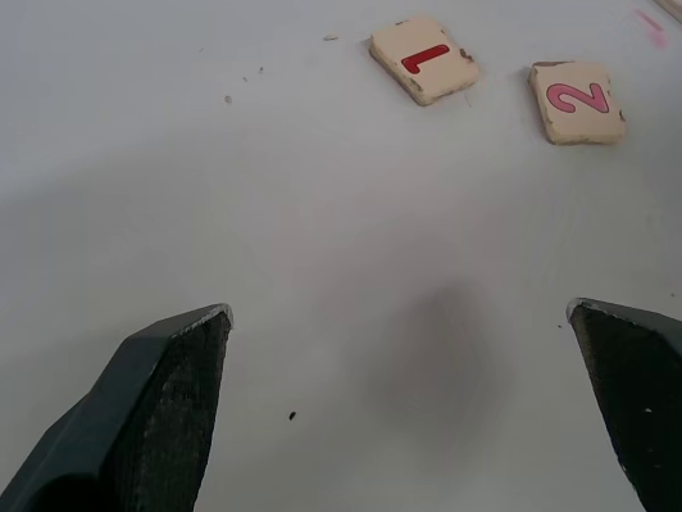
please estimate depth for the spot at (618, 98)
Give it in cm. Just the number. Answer: 17.9
Depth estimate for the spot at (528, 50), please. Give it in cm. Just the number. Answer: 18.8
Quick one: the spot at (348, 64) or the spot at (354, 367), which is farther out from the camera? Answer: spot at (348, 64)
Find the distance between the spot at (473, 421) and the camera. Give it in cm. Just the number. Answer: 11.9
Is the spot at (653, 427) less than 4 cm from the camera? Return a boolean. Answer: False
How far would I have to move to get from the spot at (618, 98) to the spot at (653, 427) in a straight line in cm? Just the number. Answer: 14.5
